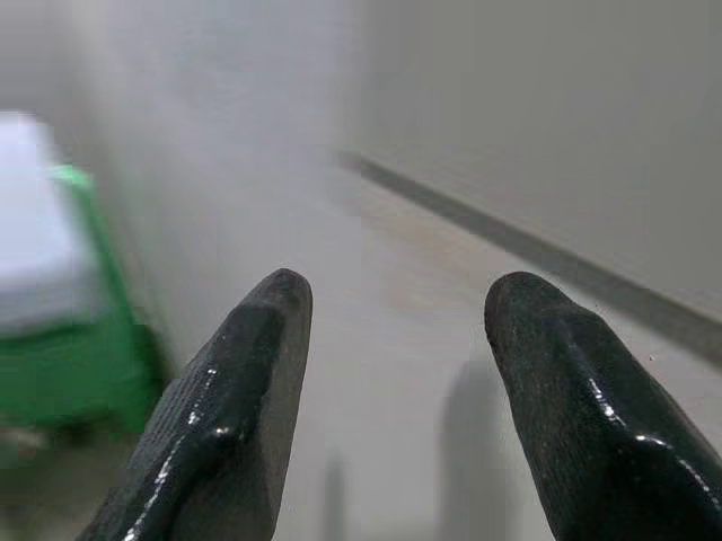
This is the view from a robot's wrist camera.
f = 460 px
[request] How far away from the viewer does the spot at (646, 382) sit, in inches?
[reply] 2.5 in
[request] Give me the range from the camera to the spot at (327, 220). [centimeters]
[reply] 18.6 cm
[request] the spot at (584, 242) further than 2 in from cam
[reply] Yes
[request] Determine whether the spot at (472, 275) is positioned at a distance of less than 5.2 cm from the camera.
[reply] No
